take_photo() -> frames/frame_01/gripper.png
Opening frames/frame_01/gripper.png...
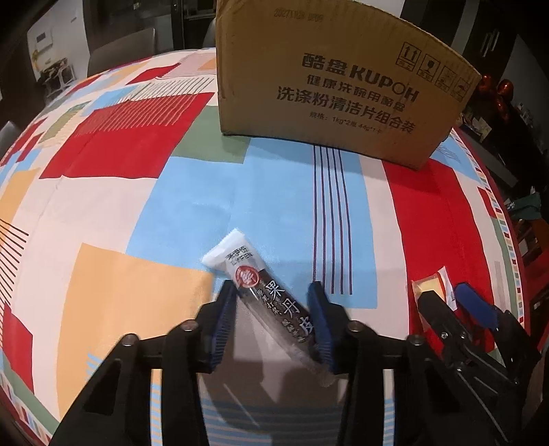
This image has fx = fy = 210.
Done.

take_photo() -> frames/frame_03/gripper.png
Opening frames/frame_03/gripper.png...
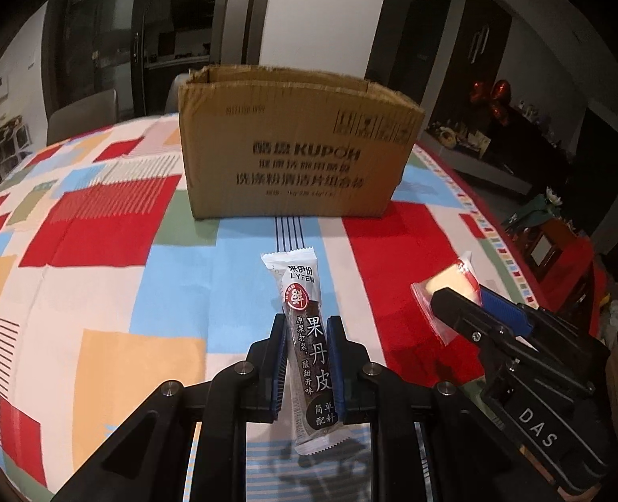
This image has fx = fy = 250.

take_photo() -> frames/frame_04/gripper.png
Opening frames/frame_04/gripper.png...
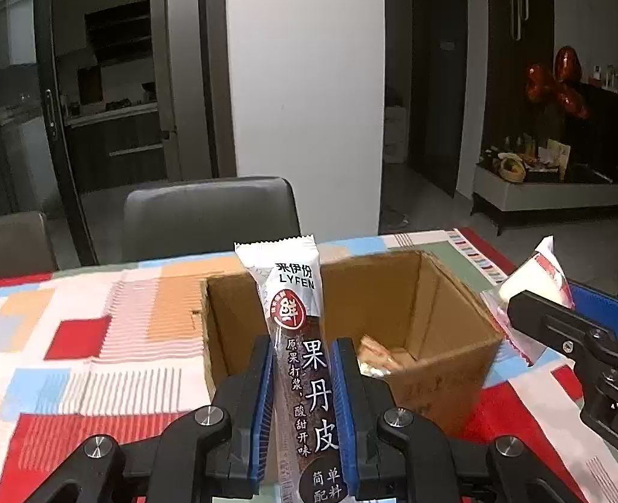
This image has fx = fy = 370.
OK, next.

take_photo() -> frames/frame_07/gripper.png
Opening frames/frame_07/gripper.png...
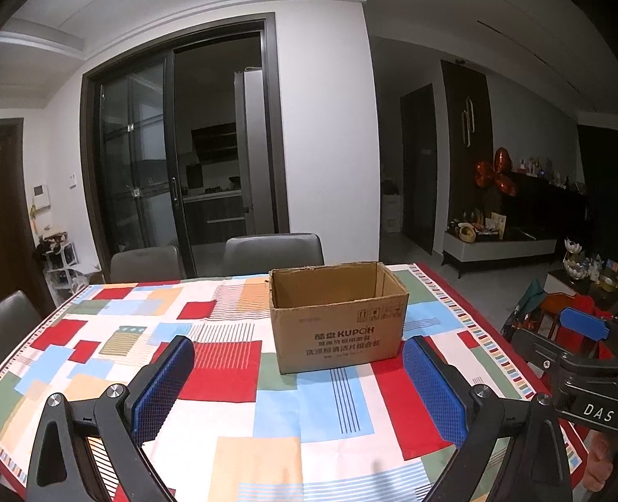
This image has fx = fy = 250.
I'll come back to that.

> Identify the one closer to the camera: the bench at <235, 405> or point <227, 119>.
the bench at <235, 405>
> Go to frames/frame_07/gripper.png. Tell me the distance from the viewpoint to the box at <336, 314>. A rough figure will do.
385mm
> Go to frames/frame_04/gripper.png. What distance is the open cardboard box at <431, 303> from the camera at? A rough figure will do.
369mm
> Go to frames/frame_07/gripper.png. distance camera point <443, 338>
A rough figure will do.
480mm
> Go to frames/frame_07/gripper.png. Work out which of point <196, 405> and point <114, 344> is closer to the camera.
point <196, 405>
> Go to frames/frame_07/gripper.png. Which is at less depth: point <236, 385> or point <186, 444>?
point <186, 444>
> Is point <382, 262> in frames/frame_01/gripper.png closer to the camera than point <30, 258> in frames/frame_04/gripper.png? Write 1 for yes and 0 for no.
1
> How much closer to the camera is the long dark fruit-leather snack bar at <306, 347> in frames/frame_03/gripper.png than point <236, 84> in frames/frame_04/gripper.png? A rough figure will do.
1103mm
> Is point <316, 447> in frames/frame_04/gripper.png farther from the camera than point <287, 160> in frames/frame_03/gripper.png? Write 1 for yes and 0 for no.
0
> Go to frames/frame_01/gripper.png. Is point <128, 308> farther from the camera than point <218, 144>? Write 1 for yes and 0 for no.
0
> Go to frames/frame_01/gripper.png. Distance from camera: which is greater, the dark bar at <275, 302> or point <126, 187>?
point <126, 187>
